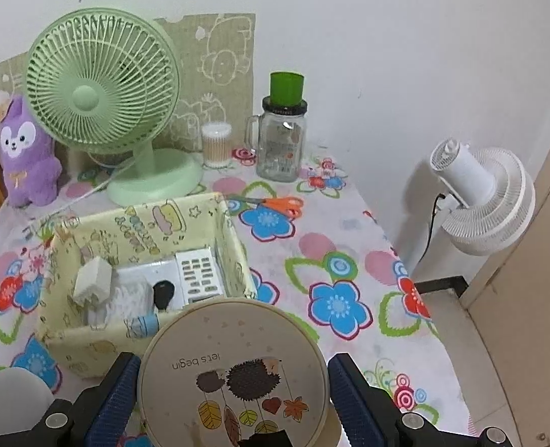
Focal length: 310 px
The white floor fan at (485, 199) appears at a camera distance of 608 millimetres.
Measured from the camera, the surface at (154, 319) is 218 millimetres away.
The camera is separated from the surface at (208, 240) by 374 millimetres.
